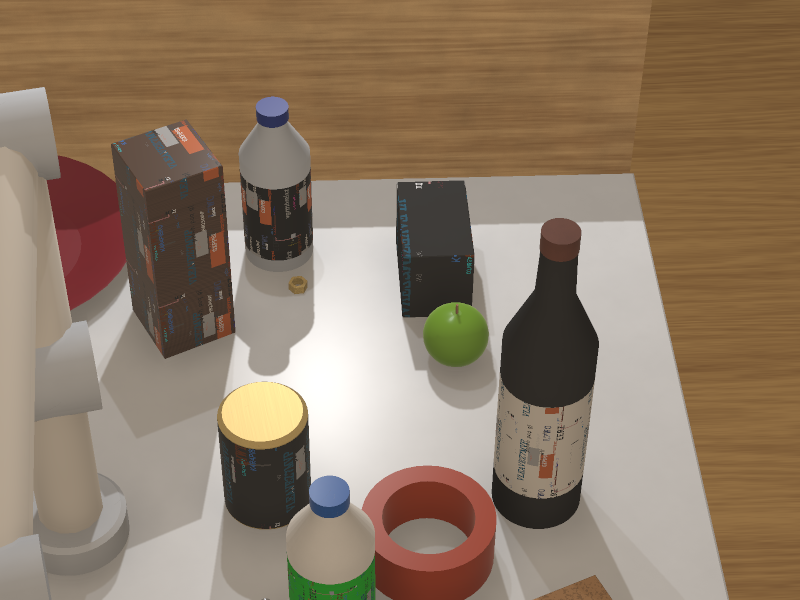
Check if the bottle located at (545, 391) is closer to camera than the box located at (433, 246). (Y/N)
Y
Which lies at a shorter distance from the camera: the surface at (673, 140) or the surface at (227, 166)?
The surface at (227, 166) is closer.
Let me check the distance from the surface at (673, 140) to the bottle located at (545, 391). A rough figure will do.
The distance is about 7 feet.
